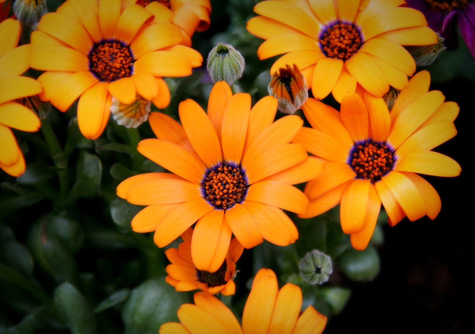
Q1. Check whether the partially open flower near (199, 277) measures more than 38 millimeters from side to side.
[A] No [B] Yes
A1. A

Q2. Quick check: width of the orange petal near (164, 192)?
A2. 8 millimeters

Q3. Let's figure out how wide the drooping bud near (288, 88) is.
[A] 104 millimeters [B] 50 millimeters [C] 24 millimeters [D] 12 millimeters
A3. D

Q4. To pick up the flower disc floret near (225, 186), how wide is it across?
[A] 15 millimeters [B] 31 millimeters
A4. A

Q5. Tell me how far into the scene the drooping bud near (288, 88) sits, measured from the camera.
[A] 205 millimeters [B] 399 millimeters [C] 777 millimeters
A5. A

